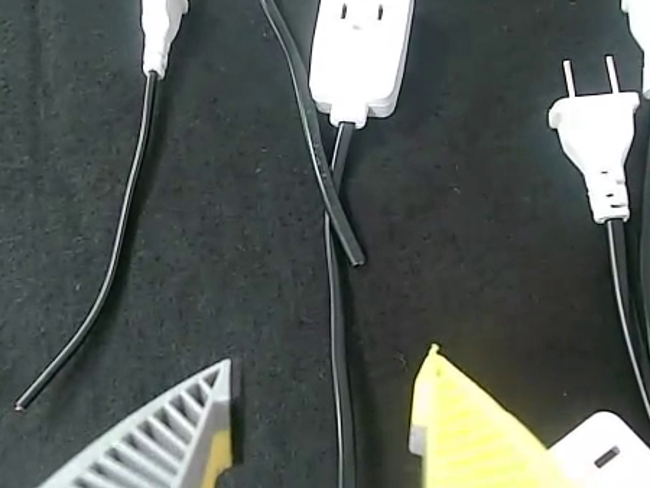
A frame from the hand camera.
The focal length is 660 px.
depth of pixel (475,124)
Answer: 22.4 cm.
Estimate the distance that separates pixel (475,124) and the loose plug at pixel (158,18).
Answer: 12.1 cm.
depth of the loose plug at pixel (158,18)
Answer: 24.2 cm.
